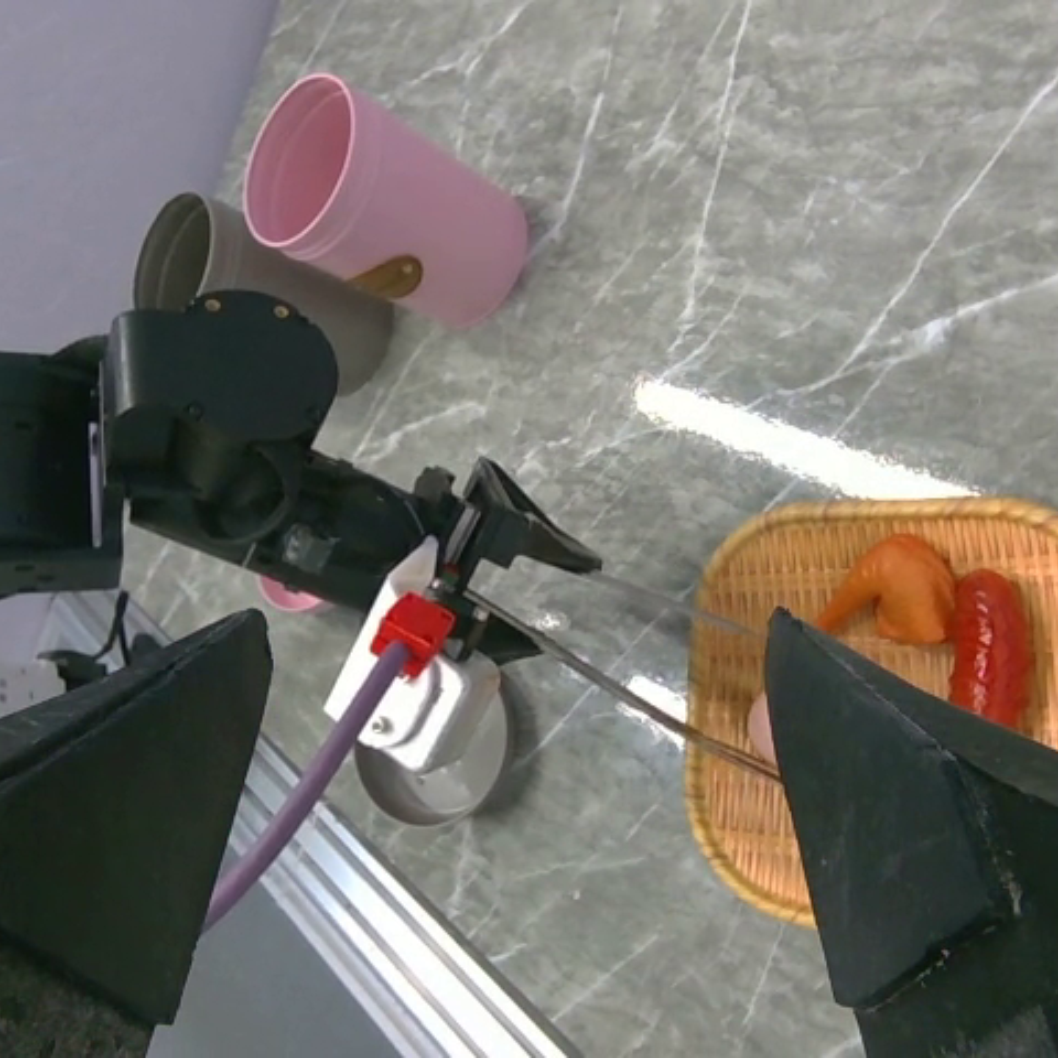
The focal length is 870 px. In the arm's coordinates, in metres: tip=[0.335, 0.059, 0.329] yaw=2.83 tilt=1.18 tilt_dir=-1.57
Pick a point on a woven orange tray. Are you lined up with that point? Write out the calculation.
Woven orange tray: pixel (794, 552)
Spot straight below the gripper: (958, 676)
Gap right in the picture ≈ -0.067 m
Gap up in the picture ≈ 0.062 m
Picture right, in the arm's axes = (cos(yaw), sin(yaw)) = (cos(2.83), sin(2.83)) = (-0.952, 0.307)
Picture up, in the arm's axes = (-sin(yaw), cos(yaw)) = (-0.307, -0.952)
Move = gap right × picture right + gap up × picture up = -0.067 × (-0.952, 0.307) + 0.062 × (-0.307, -0.952) = (0.045, -0.080) m
Goal = tip + move = (0.335, 0.059) + (0.045, -0.080) = (0.380, -0.021) m
Length of the move = √(0.045² + (-0.080)²) = 0.092 m
Lined up (within 0.02 m)? 0.092 ≥ 0.02, so no
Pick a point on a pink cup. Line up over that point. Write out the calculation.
Pink cup: pixel (347, 192)
Spot straight below the gripper: (958, 676)
Gap right in the picture ≈ -0.259 m
Gap up in the picture ≈ 0.270 m
Picture right, in the arm's axes = (cos(yaw), sin(yaw)) = (cos(2.83), sin(2.83)) = (-0.952, 0.307)
Picture up, in the arm's axes = (-sin(yaw), cos(yaw)) = (-0.307, -0.952)
Move = gap right × picture right + gap up × picture up = -0.259 × (-0.952, 0.307) + 0.270 × (-0.307, -0.952) = (0.164, -0.337) m
Goal = tip + move = (0.335, 0.059) + (0.164, -0.337) = (0.499, -0.278) m
Length of the move = √(0.164² + (-0.337)²) = 0.375 m
Lined up before the move (within 0.02 m)? 0.375 ≥ 0.02, so no
